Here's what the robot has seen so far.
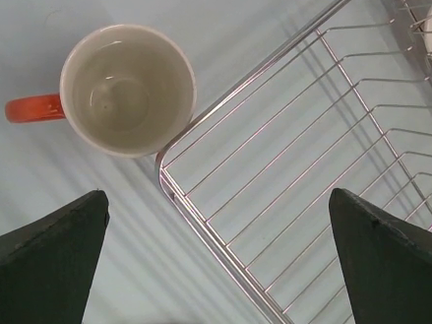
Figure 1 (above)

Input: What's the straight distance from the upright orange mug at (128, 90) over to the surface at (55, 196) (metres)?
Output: 0.106 m
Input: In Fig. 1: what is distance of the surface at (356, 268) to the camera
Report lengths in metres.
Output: 0.120 m
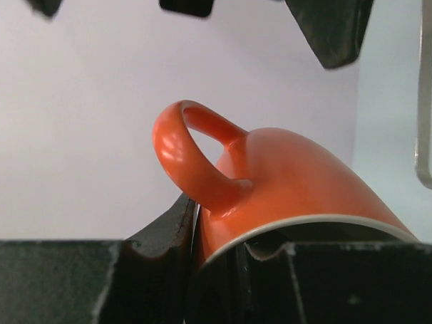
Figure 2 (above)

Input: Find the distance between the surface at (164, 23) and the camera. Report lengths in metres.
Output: 0.542 m
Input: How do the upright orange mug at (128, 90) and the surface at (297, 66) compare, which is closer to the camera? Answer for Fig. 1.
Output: the upright orange mug at (128, 90)
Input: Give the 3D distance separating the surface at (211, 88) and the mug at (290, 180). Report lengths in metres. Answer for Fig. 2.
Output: 0.491 m
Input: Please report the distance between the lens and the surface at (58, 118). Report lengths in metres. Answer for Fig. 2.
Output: 0.548 m
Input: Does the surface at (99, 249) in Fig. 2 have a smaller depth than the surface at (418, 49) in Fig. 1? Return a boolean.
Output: true
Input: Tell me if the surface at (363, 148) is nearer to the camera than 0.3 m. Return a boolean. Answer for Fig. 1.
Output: false
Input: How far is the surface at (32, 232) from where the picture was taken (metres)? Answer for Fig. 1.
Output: 0.102 m
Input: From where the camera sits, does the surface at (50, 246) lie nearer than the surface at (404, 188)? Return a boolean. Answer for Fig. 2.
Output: true
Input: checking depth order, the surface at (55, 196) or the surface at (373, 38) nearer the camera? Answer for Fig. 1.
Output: the surface at (55, 196)
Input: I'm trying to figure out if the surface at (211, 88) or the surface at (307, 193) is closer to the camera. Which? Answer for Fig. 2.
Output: the surface at (307, 193)
